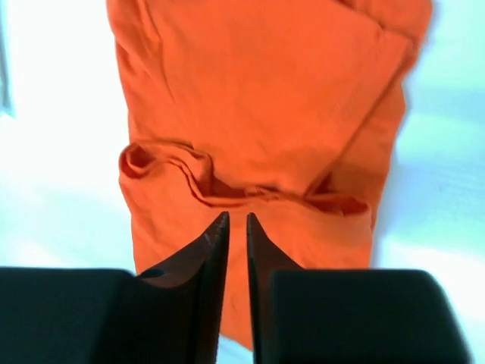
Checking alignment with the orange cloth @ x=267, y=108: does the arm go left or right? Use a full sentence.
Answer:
Aligning the TCP with the orange cloth requires a shift to the right.
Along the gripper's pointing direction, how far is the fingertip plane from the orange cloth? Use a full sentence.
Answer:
Along the gripper's pointing direction, the orange cloth lies ahead of the fingertips by 10 cm.
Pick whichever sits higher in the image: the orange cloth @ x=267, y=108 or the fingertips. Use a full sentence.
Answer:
In the image, the orange cloth @ x=267, y=108 appears higher than the fingertips.
